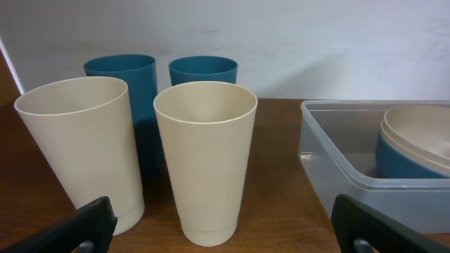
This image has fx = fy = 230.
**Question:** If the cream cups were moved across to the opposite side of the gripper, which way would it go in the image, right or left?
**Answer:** Right

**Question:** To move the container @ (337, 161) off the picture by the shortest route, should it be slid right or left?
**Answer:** Right

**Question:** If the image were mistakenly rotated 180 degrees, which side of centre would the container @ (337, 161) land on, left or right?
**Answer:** Left

